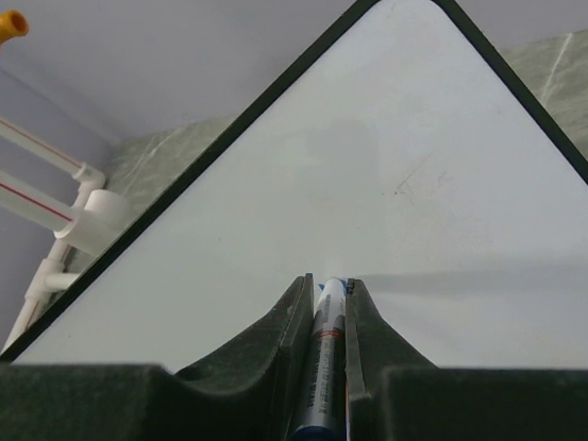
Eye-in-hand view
Operator: What's the camera's distance to point x=171, y=278? A rough figure will do.
Robot: Around 8 in.
Operator: I need to know which is nearer the camera, the marker at x=325, y=344 or point x=1, y=241.
Robot: The marker at x=325, y=344.
Operator: Okay, point x=207, y=37 versus point x=416, y=41: which one's closer to the camera?
Robot: Point x=416, y=41.
